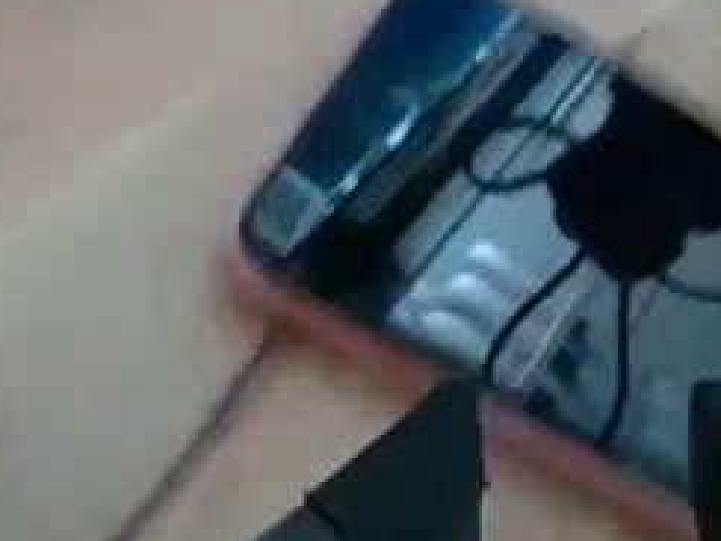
Q: What's the spatial distance between the surface at (713,409) and the surface at (503,326) (mm)?
A: About 46 mm
Q: Verify: the surface at (713,409) has smaller depth from the camera than the surface at (630,430).
A: Yes
Q: What's the distance to the surface at (149,25) from the camera position (mm)?
A: About 155 mm
Q: Find the distance between the surface at (503,326) and the camera. Answer in mm.
A: About 136 mm
Q: Can you see whether the surface at (418,489) or the surface at (93,483) is farther from the camera?
A: The surface at (93,483)
Q: Can you tell how far the surface at (169,394) is from the camera (mm)?
A: About 128 mm
Q: Give me the direct distance from the surface at (418,489) to the surface at (149,25). Answer in mm.
A: About 103 mm
